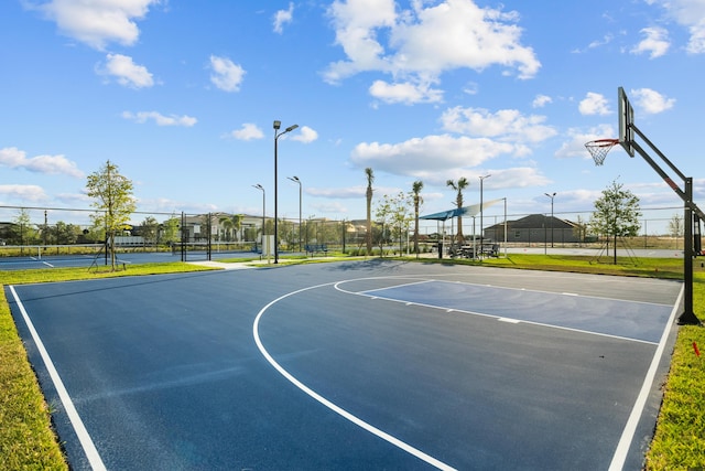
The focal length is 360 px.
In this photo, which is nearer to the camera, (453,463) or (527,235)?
(453,463)

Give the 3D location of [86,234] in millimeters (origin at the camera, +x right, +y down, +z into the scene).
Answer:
(-23738, -98, 32438)

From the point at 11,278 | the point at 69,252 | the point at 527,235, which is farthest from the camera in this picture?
the point at 527,235

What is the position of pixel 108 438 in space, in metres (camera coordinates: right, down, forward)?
(-2.47, 2.05, 3.68)

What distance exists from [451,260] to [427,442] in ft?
73.3

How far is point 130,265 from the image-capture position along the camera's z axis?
21.2 metres

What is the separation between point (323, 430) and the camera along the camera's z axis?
377cm

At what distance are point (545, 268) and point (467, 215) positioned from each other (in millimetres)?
8501

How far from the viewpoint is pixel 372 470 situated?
3.13 m

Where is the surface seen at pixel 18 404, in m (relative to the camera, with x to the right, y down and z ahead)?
(-3.89, 1.96, 4.23)

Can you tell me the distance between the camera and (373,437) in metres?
3.63

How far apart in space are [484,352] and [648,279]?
14155 millimetres

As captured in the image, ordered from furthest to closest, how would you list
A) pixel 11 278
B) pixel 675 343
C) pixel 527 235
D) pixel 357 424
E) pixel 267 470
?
pixel 527 235
pixel 11 278
pixel 675 343
pixel 357 424
pixel 267 470

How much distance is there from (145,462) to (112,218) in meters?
18.4

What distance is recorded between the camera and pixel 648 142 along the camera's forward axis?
867 cm

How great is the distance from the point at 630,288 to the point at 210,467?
15124 mm

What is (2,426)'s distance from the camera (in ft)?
12.3

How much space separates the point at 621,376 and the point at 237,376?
18.1ft

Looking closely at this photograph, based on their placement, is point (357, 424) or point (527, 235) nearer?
point (357, 424)

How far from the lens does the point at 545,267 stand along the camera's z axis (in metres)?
20.2

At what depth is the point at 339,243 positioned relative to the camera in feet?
163

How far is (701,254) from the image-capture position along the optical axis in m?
8.39

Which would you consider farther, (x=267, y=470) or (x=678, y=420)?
(x=678, y=420)
